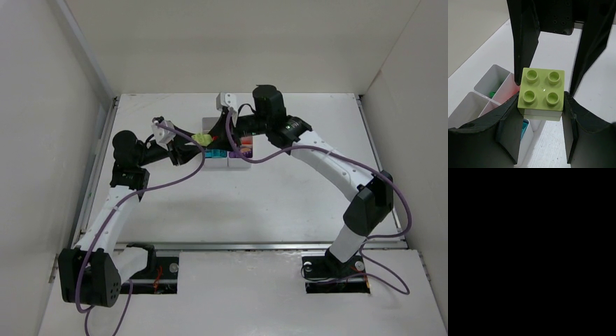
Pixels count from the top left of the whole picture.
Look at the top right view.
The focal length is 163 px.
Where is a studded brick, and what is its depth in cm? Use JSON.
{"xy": [541, 93], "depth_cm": 11.4}
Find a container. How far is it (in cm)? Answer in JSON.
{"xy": [493, 84], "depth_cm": 44.9}
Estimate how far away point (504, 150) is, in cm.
8.4
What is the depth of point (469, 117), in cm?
38.5
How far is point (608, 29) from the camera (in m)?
0.16
